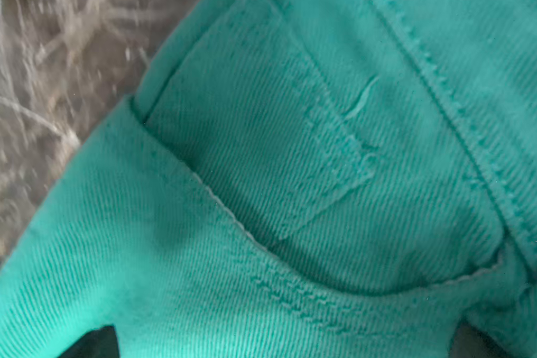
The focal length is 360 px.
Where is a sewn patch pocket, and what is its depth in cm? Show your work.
Pixel: (244, 115)
Edges: (193, 47), (340, 197)
Size in pixels = √((340 - 193)² + (197 - 47)²) = 210 px
Physical size ≈ 6.3 cm
Distance = focal length · physical size / size in pixels = 360 · 6.3 / 210 = 10.8 cm
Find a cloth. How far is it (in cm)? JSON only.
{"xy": [403, 146], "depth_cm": 9.5}
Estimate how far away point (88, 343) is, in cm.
8.4
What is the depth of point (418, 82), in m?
0.092
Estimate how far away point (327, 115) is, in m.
0.100
